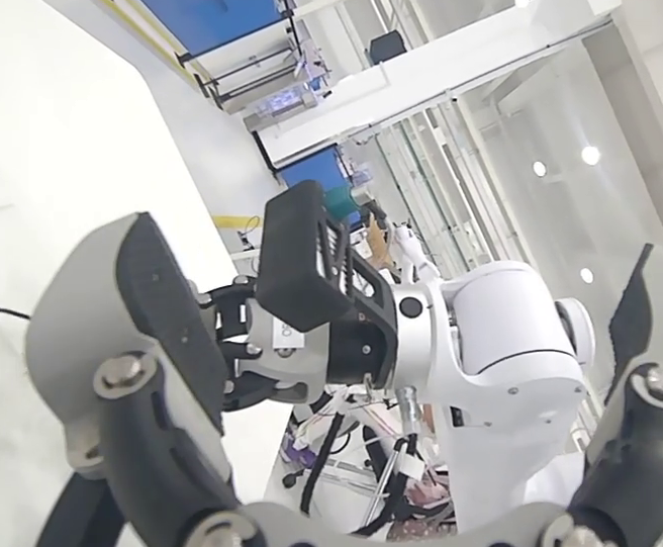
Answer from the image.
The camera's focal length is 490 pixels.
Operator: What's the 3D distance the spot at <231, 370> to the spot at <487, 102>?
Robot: roughly 604 cm
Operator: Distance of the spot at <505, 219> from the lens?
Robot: roughly 576 cm
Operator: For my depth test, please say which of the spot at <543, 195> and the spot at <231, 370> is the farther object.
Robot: the spot at <543, 195>
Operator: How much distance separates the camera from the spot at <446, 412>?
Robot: roughly 30 cm
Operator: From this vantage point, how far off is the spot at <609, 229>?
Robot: roughly 498 cm
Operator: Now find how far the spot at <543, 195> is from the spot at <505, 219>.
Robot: roughly 54 cm
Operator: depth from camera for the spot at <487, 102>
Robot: roughly 559 cm
